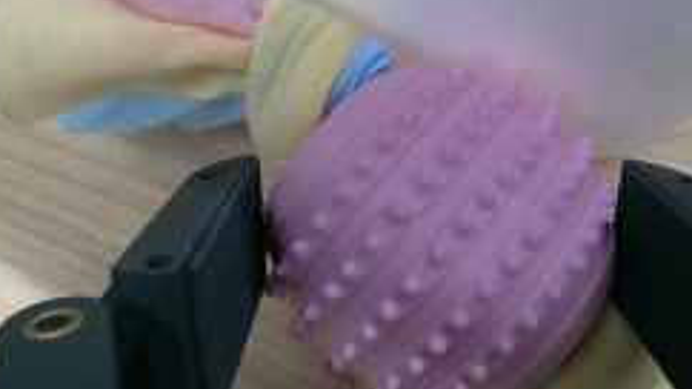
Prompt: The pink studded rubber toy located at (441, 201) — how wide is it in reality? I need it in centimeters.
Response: The span of the pink studded rubber toy located at (441, 201) from edge to edge is 4.8 cm.

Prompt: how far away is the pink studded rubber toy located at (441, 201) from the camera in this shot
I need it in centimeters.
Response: Along the camera's viewing axis, the pink studded rubber toy located at (441, 201) is 8.5 cm out.

